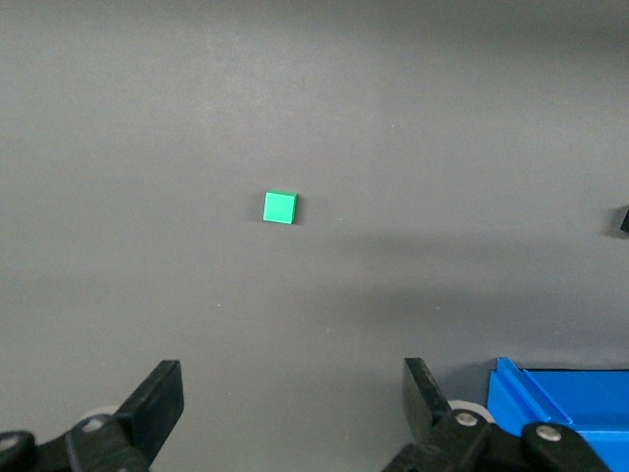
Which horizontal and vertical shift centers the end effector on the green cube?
left by 1.5in, then up by 3.1in
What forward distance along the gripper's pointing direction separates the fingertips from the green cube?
approximately 13.0in
